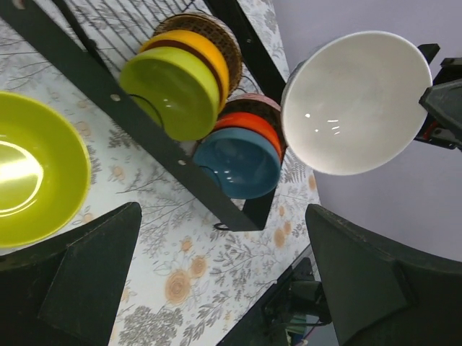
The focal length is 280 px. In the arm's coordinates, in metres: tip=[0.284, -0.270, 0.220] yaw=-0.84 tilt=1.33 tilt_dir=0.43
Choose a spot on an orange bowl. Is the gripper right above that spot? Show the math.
Orange bowl: at (250, 122)
Spot straight below the gripper: (65, 232)
Gap right in the picture ≈ 0.152 m
Gap up in the picture ≈ 0.143 m
Picture right, in the arm's axes = (cos(yaw), sin(yaw)) = (cos(-0.84), sin(-0.84)) = (0.667, -0.745)
Picture up, in the arm's axes = (-sin(yaw), cos(yaw)) = (0.745, 0.667)
Move = gap right * picture right + gap up * picture up = 0.152 * (0.667, -0.745) + 0.143 * (0.745, 0.667) = (0.208, -0.018) m
New position = tip + move = (0.284, -0.270) + (0.208, -0.018) = (0.492, -0.288) m
Length of the move = sqrt(0.208^2 + (-0.018)^2) = 0.209 m
Lined up (within 0.02 m)? 0.209 >= 0.02, so no
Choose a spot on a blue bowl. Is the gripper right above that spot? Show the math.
Blue bowl: at (236, 156)
Spot straight below the gripper: (65, 232)
Gap right in the picture ≈ 0.174 m
Gap up in the picture ≈ 0.114 m
Picture right, in the arm's axes = (cos(yaw), sin(yaw)) = (cos(-0.84), sin(-0.84)) = (0.667, -0.745)
Picture up, in the arm's axes = (-sin(yaw), cos(yaw)) = (0.745, 0.667)
Move = gap right * picture right + gap up * picture up = 0.174 * (0.667, -0.745) + 0.114 * (0.745, 0.667) = (0.201, -0.054) m
New position = tip + move = (0.284, -0.270) + (0.201, -0.054) = (0.485, -0.324) m
Length of the move = sqrt(0.201^2 + (-0.054)^2) = 0.208 m
Lined up (within 0.02 m)? 0.208 >= 0.02, so no
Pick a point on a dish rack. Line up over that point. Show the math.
Dish rack: at (87, 37)
Spot straight below the gripper: (65, 232)
Gap right in the picture ≈ -0.043 m, ignoring height (the point only appears right of the landing spot because of the viewpoint)
Gap up in the picture ≈ 0.146 m
Picture right, in the arm's axes = (cos(yaw), sin(yaw)) = (cos(-0.84), sin(-0.84)) = (0.667, -0.745)
Picture up, in the arm's axes = (-sin(yaw), cos(yaw)) = (0.745, 0.667)
Move = gap right * picture right + gap up * picture up = -0.043 * (0.667, -0.745) + 0.146 * (0.745, 0.667) = (0.080, 0.129) m
New position = tip + move = (0.284, -0.270) + (0.080, 0.129) = (0.364, -0.141) m
Length of the move = sqrt(0.080^2 + 0.129^2) = 0.152 m
Lined up already (within 0.02 m)? 0.152 >= 0.02, so no
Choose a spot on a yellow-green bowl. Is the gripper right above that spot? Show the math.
Yellow-green bowl: at (167, 76)
Spot straight below the gripper: (65, 232)
Gap right in the picture ≈ 0.040 m
Gap up in the picture ≈ 0.159 m
Picture right, in the arm's axes = (cos(yaw), sin(yaw)) = (cos(-0.84), sin(-0.84)) = (0.667, -0.745)
Picture up, in the arm's axes = (-sin(yaw), cos(yaw)) = (0.745, 0.667)
Move = gap right * picture right + gap up * picture up = 0.040 * (0.667, -0.745) + 0.159 * (0.745, 0.667) = (0.145, 0.076) m
New position = tip + move = (0.284, -0.270) + (0.145, 0.076) = (0.429, -0.194) m
Length of the move = sqrt(0.145^2 + 0.076^2) = 0.164 m
Lined up (within 0.02 m)? 0.164 >= 0.02, so no
